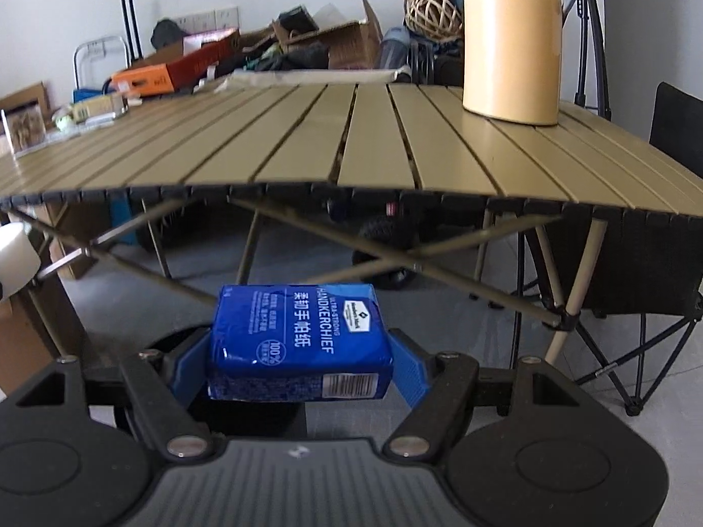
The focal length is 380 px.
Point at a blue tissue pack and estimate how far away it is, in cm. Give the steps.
Pixel: (283, 344)
Edges: (210, 344), (389, 342)
Size in the image = sqrt((389 - 210)**2 + (344 - 342)**2) = 179 px
Physical size ~ 6.2 cm
Depth = focal length * physical size / size in the image = 380 * 6.2 / 179 = 13.2 cm
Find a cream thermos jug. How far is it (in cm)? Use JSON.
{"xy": [515, 9], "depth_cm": 32.9}
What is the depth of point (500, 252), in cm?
101.1
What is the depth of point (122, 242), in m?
1.230
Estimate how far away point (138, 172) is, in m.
0.318
